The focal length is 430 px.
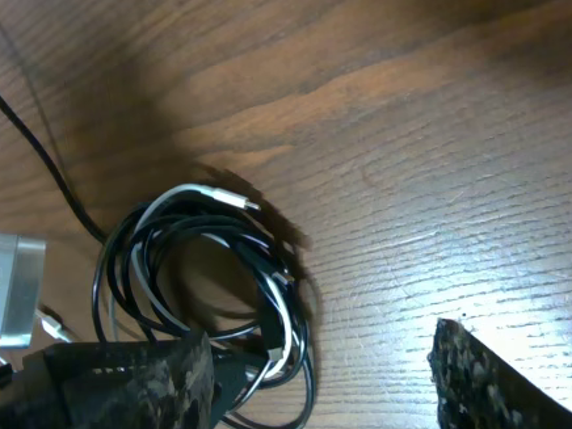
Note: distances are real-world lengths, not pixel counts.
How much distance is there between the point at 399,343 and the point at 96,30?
0.754 ft

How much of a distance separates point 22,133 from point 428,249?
27.1cm

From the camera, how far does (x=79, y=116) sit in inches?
10.37

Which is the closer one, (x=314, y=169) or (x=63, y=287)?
(x=314, y=169)

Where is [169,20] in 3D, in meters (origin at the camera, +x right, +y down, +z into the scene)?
(-0.057, -0.096, 0.215)

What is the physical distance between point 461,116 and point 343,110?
0.161 ft

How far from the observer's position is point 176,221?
0.230 metres

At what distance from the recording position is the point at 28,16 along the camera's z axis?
262 mm

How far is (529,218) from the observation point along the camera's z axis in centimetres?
15.9

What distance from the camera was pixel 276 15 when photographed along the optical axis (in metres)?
0.187

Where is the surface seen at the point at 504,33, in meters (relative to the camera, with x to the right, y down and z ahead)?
(0.079, -0.065, 0.148)

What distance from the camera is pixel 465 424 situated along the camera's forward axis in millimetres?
80

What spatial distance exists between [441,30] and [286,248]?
0.120 m

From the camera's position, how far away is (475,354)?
76mm

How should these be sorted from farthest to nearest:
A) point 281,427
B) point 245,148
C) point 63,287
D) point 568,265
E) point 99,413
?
point 63,287
point 281,427
point 245,148
point 568,265
point 99,413

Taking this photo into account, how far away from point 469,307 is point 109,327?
0.239 metres

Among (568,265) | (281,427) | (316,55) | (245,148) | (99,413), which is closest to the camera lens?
(99,413)

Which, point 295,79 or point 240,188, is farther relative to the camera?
point 240,188

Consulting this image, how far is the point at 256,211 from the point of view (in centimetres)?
22.0

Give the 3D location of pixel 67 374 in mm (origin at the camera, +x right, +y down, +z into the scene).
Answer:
(-100, 74, 201)

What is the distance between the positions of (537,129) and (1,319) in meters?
0.211

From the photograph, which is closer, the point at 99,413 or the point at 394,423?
the point at 99,413

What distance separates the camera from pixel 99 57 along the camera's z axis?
244mm
